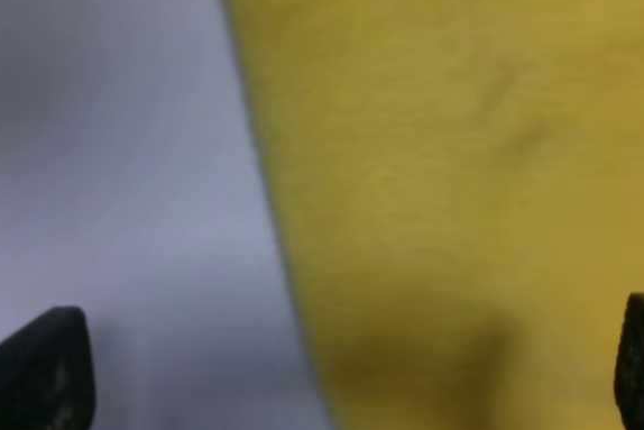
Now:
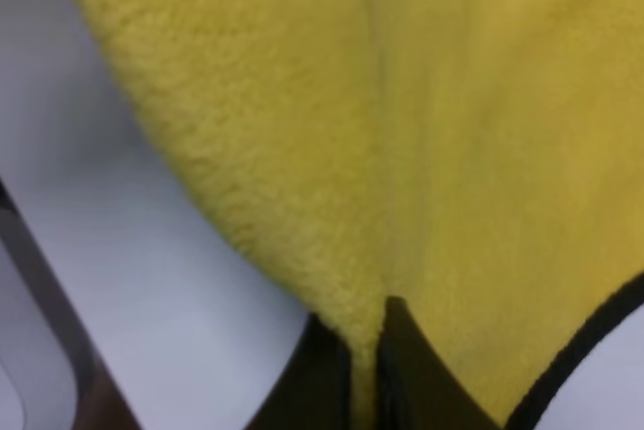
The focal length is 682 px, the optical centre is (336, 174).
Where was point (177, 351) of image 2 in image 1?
out of view
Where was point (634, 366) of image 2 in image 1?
out of view
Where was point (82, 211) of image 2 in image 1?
out of view
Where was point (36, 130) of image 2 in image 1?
out of view
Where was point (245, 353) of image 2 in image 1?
out of view
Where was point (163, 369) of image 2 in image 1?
out of view
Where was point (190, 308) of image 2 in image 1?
out of view
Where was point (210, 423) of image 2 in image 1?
out of view
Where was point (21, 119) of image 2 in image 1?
out of view
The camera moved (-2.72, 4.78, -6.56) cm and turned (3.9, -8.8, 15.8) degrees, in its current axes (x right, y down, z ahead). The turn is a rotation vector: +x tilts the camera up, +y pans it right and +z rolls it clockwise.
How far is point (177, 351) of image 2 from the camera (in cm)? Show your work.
Same point in image 1: out of view, so can't triangulate
Depth ≈ 24.3 cm
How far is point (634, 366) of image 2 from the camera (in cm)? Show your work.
Same point in image 1: out of view, so can't triangulate
Depth ≈ 25.9 cm
